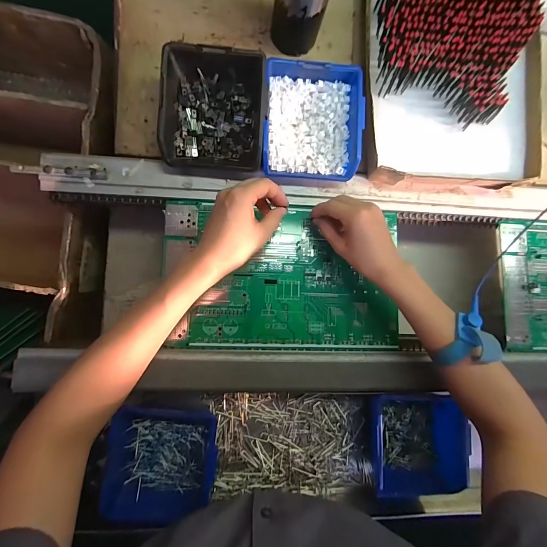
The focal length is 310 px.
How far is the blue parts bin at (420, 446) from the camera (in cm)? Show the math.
Opposite edges: (420, 393), (420, 496)
True size ~ 13.6 cm
Size in the image = 496 - 393 = 103 px
Distance = focal length * true size / size in the image = 310 * 13.6 / 103 = 40.9 cm
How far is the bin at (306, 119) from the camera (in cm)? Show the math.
Opposite edges: (313, 61), (313, 180)
True size ~ 15.0 cm
Size in the image = 180 - 61 = 119 px
Distance = focal length * true size / size in the image = 310 * 15.0 / 119 = 39.1 cm
